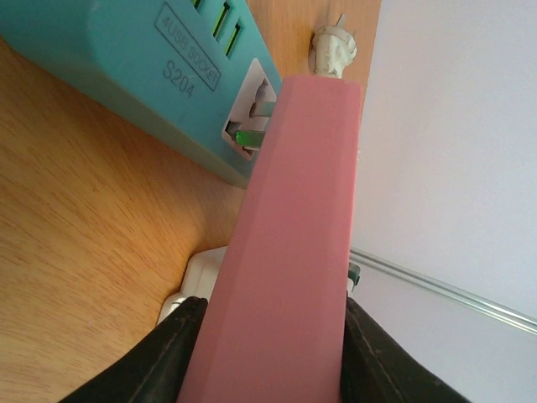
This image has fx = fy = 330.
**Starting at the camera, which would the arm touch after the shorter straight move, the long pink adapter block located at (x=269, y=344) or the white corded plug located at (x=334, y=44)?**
the long pink adapter block

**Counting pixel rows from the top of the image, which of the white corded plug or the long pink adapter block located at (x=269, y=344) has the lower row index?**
the white corded plug

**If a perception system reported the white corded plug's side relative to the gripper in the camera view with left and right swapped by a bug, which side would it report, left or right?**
left

